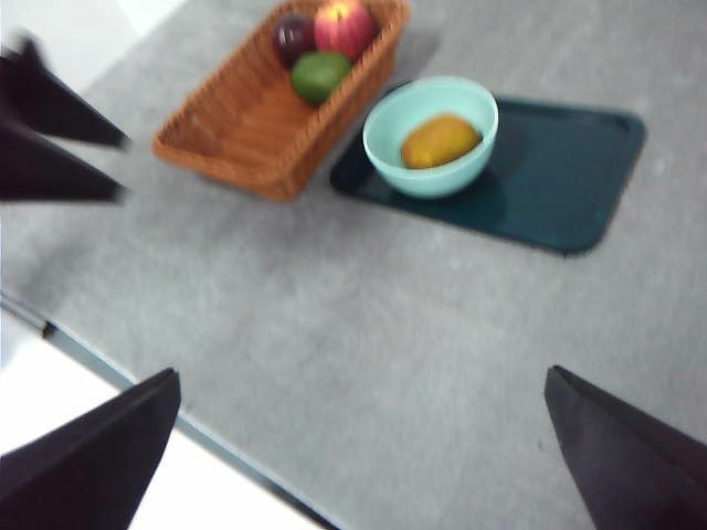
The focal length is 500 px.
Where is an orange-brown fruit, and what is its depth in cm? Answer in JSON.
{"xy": [441, 142], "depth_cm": 44.6}
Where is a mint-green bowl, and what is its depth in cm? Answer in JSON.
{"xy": [425, 178], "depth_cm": 41.8}
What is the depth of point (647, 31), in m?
0.517
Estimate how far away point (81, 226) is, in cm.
59.2
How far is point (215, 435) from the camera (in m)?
0.393
